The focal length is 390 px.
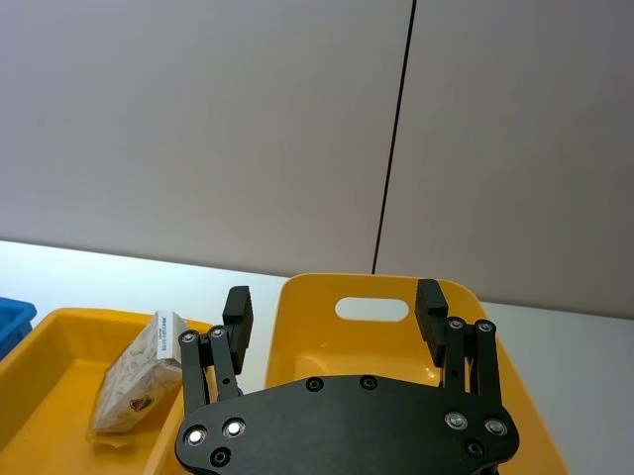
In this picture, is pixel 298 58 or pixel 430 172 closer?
pixel 298 58

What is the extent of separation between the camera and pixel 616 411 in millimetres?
422

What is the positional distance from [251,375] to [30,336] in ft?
0.707

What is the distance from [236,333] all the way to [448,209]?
1.252 feet

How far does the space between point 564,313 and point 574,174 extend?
0.228 metres

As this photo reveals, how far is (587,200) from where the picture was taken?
17.43 inches

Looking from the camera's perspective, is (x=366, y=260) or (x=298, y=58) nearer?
(x=298, y=58)

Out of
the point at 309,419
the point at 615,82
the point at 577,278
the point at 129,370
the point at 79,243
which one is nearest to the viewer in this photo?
the point at 309,419

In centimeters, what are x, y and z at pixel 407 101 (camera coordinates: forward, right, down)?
(41.3, 9.5, -14.5)

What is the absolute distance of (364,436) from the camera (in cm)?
10.5

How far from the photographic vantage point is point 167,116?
466mm

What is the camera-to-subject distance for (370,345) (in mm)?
454

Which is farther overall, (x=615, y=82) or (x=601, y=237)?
(x=601, y=237)

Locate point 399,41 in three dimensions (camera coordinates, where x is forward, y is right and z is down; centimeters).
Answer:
(38.3, 8.0, -19.4)

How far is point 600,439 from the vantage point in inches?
15.45

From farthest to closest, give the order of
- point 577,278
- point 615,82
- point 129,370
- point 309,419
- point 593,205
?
point 577,278
point 593,205
point 615,82
point 129,370
point 309,419

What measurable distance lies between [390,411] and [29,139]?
0.597 meters

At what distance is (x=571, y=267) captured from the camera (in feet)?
1.636

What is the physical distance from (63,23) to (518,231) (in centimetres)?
57.6

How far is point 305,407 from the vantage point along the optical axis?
11.4cm

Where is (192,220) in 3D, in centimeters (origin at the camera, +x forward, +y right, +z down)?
(55.1, -17.8, -2.4)

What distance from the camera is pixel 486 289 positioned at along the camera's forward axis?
543 mm

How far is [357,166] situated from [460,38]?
0.169 meters
